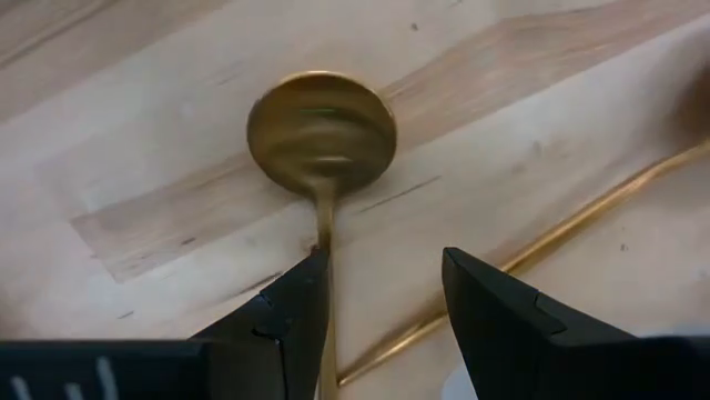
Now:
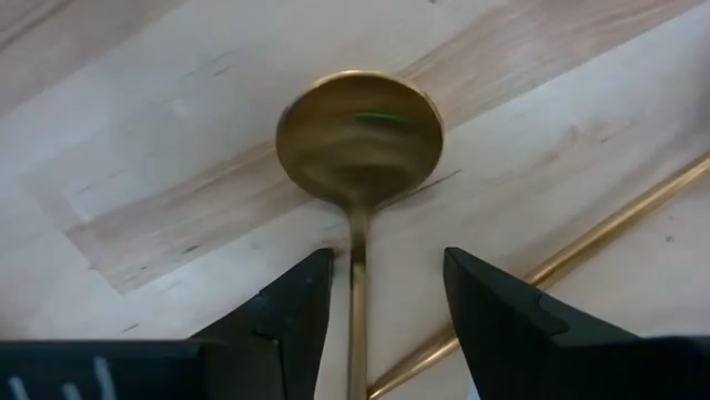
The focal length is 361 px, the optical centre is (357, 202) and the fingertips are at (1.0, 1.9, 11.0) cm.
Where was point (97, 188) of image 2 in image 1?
[104, 182]
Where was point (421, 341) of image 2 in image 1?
[386, 332]
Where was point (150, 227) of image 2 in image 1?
[151, 219]
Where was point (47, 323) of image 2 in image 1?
[47, 308]
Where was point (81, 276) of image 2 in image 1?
[83, 264]
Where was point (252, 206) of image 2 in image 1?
[244, 203]
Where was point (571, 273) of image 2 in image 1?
[527, 273]
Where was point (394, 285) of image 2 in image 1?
[365, 278]
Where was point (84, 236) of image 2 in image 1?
[89, 226]
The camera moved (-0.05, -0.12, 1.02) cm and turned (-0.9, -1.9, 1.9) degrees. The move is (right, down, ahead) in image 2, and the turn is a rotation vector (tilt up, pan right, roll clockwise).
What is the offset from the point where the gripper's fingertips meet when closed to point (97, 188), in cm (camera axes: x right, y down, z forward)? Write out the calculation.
Same point in image 1: (104, 182)
Lens distortion: small
Without the rotation = (104, 182) rotated by (0.9, 1.9, -1.9) degrees = (121, 185)
Parallax in x = 121 - 97 = 24 px
Pixels from centre = 121 - 357 = -236 px
Depth = (focal length * move right - pixels from centre * move ahead) / parallax = (361 * (-0.05) - (-236) * 1.02) / 24 = (-18.05 - (-240.72)) / 24 = 222.67 / 24 = 9.3 cm
Right of the camera = (x - centre x) * depth / focal length = (97 - 357) * 9.3 / 361 = -6.7 cm
Down from the camera = (y - centre y) * depth / focal length = (188 - 202) * 9.3 / 361 = -0.4 cm
From the fingertips = (right, down, depth) - fingertips = (-6.7, -0.4, 9.3) - (1.0, 1.9, 11.0) = (-7.7, -2.3, -1.7) cm
Between the fingers? no
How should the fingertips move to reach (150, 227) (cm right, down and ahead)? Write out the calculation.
Same point in image 1: (151, 219)
Lens distortion: small
Without the rotation = (151, 219) rotated by (0.9, 1.9, -1.9) degrees = (167, 220)
Parallax in x = 167 - 150 = 17 px
Pixels from centre = 167 - 357 = -190 px
Depth = (focal length * move right - pixels from centre * move ahead) / parallax = (361 * (-0.05) - (-190) * 1.02) / 17 = (-18.05 - (-193.8)) / 17 = 175.75 / 17 = 10.3 cm
Right of the camera = (x - centre x) * depth / focal length = (150 - 357) * 10.3 / 361 = -5.9 cm
Down from the camera = (y - centre y) * depth / focal length = (227 - 202) * 10.3 / 361 = 0.7 cm
From the fingertips = (right, down, depth) - fingertips = (-5.9, 0.7, 10.3) - (1.0, 1.9, 11.0) = (-6.9, -1.2, -0.7) cm
Between the fingers? no
